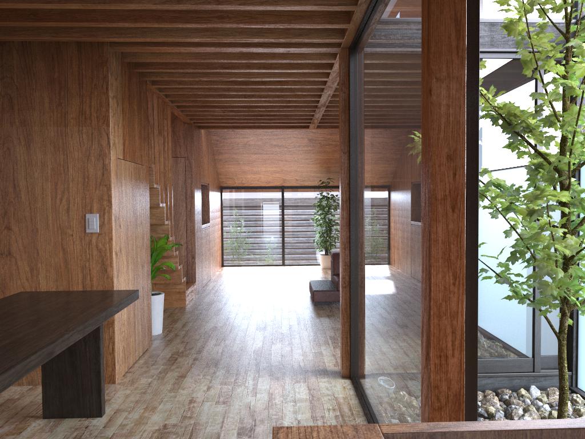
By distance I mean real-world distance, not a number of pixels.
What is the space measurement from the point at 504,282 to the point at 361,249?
862 millimetres

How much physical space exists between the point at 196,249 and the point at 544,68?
5.26 metres

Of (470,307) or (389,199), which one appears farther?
(389,199)

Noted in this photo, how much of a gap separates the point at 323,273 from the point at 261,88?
455 cm

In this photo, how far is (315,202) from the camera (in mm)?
9886

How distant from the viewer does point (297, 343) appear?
4436 mm

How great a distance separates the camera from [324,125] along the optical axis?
727 centimetres

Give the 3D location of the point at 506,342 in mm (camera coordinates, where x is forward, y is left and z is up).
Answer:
(3634, -1476, -862)

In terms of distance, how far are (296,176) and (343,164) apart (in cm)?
605

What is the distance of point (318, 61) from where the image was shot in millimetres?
3801

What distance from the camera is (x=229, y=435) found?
2.70m

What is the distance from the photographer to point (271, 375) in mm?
3623

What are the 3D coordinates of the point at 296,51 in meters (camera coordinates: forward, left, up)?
(3.55, 0.03, 1.20)

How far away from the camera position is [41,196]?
3.42 m

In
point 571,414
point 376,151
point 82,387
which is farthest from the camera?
point 571,414

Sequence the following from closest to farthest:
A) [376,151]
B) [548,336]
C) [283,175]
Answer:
1. [376,151]
2. [548,336]
3. [283,175]

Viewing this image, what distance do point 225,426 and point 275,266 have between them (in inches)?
275

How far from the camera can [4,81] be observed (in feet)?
11.1

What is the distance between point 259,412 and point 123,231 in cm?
164

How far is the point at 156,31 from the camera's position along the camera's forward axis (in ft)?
10.7

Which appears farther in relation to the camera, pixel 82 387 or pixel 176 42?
pixel 176 42

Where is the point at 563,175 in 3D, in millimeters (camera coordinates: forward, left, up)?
(2571, -1334, 240)

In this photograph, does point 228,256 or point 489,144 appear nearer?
point 489,144
